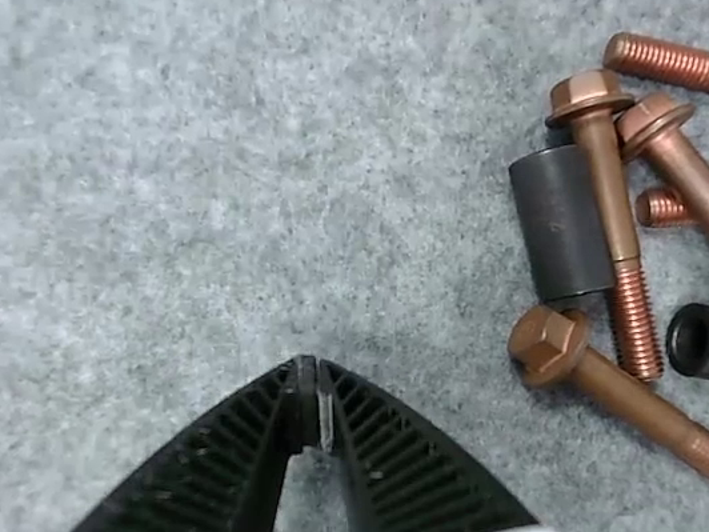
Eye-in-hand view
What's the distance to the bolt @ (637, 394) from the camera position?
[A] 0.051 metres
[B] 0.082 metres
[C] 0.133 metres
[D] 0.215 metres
[C]
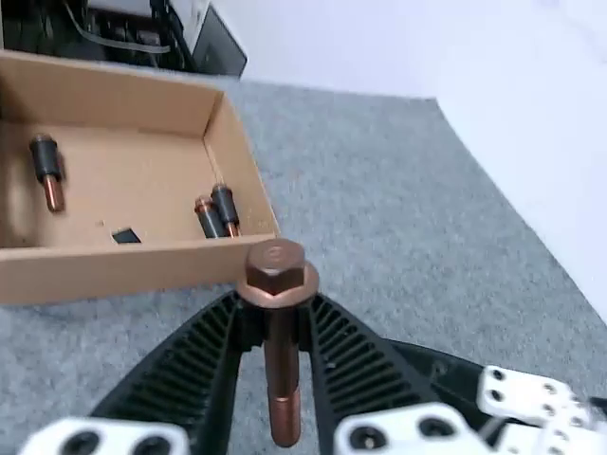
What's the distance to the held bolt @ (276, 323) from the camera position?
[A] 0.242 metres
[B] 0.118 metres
[B]
